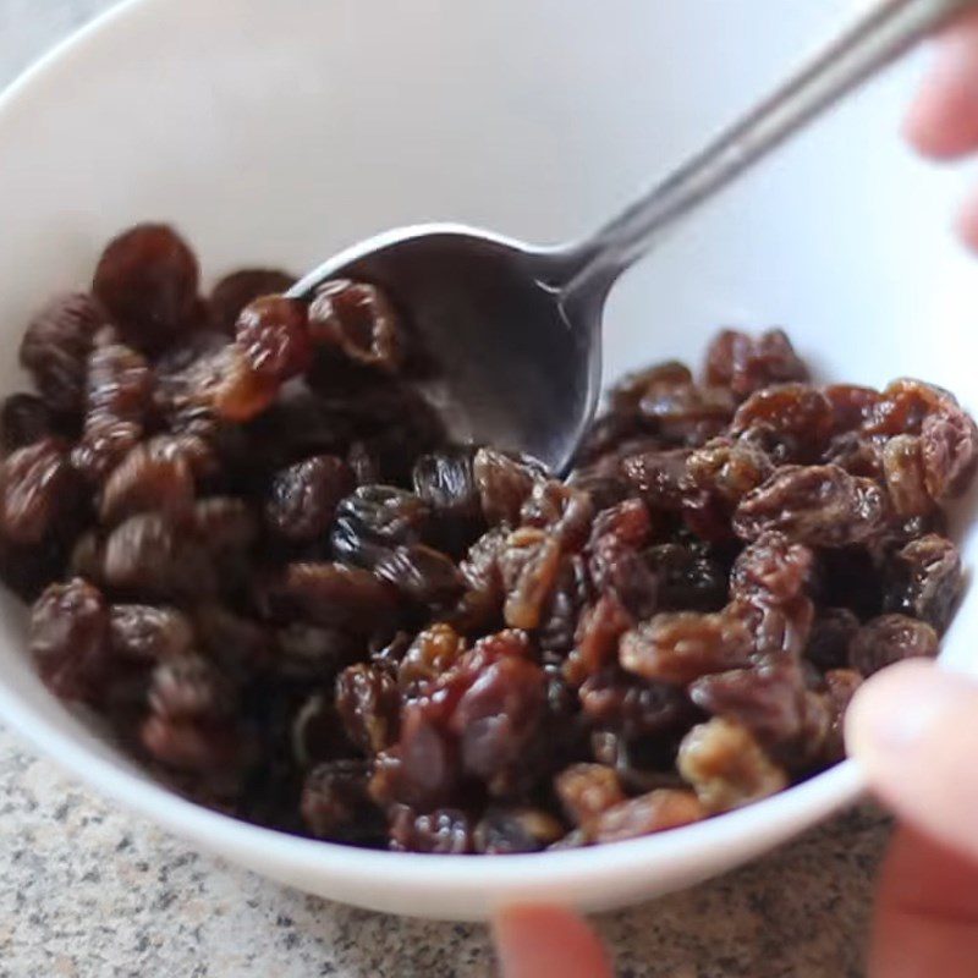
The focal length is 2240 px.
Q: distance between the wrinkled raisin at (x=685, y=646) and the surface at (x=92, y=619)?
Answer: 6.2 centimeters
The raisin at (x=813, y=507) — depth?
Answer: 24.6 centimeters
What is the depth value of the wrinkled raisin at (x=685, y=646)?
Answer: 23.1 centimeters
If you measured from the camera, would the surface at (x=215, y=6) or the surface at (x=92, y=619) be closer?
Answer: the surface at (x=92, y=619)
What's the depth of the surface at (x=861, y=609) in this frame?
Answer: 25.4 centimeters
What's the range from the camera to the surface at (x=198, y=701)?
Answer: 23.1 centimeters
